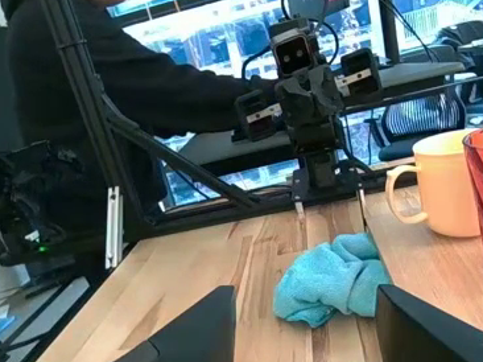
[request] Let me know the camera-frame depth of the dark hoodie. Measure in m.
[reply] 0.794m
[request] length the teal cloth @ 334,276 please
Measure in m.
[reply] 0.112m
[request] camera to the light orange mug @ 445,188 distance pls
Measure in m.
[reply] 0.415m
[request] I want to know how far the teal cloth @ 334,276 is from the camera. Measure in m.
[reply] 0.424m
